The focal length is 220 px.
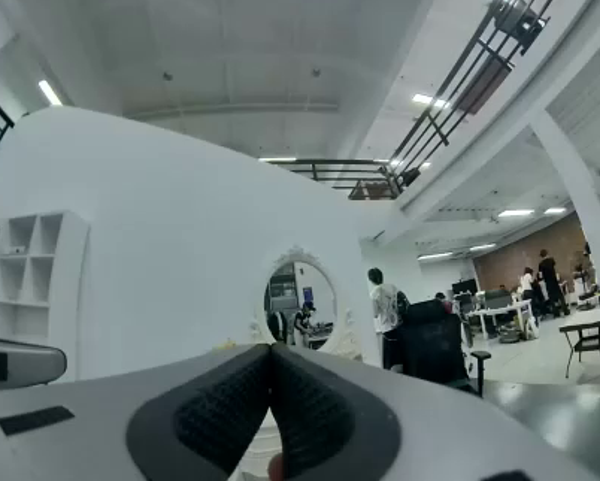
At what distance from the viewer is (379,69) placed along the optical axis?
4.122 metres

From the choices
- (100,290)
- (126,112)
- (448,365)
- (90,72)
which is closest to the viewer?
(100,290)

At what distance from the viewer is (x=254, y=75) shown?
160.93 inches

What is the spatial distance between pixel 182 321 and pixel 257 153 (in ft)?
19.520

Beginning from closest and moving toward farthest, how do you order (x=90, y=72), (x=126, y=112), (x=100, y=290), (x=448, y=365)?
(x=100, y=290), (x=448, y=365), (x=90, y=72), (x=126, y=112)

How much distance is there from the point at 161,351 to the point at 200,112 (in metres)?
5.428

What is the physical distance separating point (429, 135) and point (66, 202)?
5044mm

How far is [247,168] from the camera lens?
5.578ft

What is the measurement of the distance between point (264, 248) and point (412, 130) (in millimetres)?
3711

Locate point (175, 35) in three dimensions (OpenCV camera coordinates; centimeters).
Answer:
(-219.5, -383.5, 285.9)

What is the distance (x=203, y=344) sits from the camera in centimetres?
122.6

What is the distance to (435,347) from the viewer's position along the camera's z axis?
169.5cm

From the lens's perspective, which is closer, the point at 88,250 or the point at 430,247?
the point at 88,250

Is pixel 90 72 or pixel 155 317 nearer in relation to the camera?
pixel 155 317

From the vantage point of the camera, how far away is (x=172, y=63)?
337.2 centimetres

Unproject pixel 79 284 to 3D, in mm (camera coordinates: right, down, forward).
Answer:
(-1518, 333, 1134)

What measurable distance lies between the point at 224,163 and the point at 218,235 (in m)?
0.621

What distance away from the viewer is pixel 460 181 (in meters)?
2.690

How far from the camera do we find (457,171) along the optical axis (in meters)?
2.685

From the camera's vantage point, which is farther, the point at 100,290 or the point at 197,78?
the point at 197,78

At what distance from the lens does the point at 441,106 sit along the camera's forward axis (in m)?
3.139

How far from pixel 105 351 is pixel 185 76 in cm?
513.3

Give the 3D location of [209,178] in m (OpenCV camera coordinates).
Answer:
(-0.689, -0.479, 1.606)
